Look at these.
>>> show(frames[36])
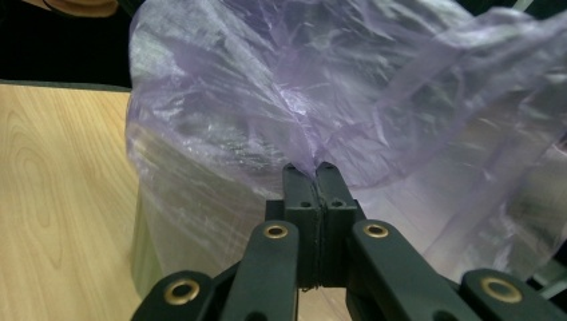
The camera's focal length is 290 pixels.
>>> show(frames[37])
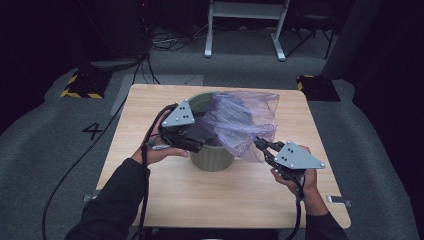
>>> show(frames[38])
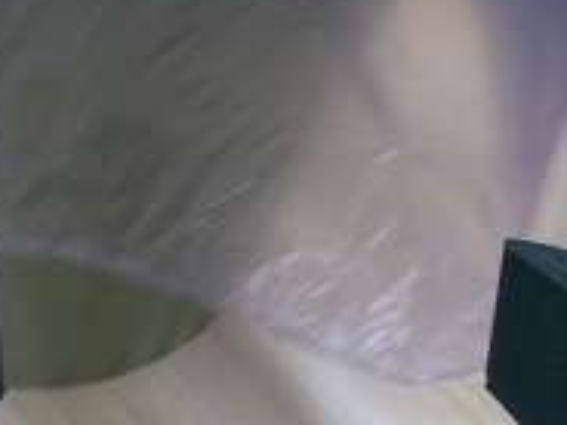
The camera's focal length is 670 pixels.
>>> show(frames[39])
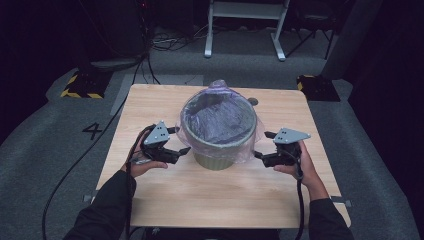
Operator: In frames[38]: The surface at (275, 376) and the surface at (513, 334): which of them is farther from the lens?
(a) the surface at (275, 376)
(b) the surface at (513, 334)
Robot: (a) the surface at (275, 376)
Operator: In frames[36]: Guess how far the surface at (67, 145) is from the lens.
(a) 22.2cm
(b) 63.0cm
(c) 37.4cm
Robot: (c) 37.4cm
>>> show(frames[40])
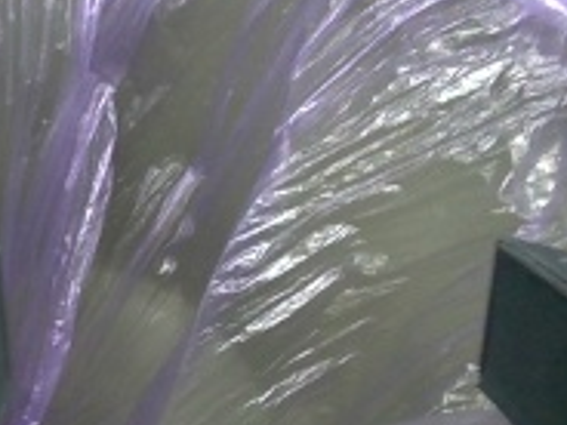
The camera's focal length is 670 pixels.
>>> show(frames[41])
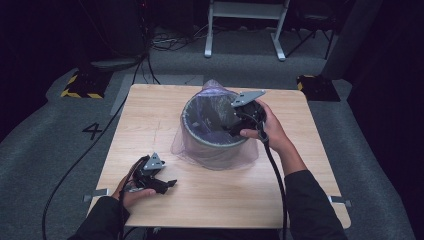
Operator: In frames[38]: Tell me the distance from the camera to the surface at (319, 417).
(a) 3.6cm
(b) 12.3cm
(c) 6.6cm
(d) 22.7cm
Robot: (d) 22.7cm
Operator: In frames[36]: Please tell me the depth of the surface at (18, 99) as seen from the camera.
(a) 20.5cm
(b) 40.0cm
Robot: (b) 40.0cm
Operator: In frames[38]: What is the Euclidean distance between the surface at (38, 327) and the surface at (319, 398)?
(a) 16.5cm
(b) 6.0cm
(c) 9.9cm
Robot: (c) 9.9cm
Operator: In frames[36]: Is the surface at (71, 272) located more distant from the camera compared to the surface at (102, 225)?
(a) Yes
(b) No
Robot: (b) No
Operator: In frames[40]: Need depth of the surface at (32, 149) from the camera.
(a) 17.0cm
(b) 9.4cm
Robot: (a) 17.0cm
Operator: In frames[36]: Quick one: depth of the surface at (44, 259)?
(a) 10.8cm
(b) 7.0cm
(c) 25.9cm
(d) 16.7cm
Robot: (c) 25.9cm
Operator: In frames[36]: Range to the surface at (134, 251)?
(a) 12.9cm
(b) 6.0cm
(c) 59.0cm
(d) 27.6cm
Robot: (d) 27.6cm
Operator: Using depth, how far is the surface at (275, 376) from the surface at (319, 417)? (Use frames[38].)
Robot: 1.9cm
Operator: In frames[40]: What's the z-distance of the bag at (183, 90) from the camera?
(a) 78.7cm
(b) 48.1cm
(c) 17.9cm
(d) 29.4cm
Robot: (c) 17.9cm
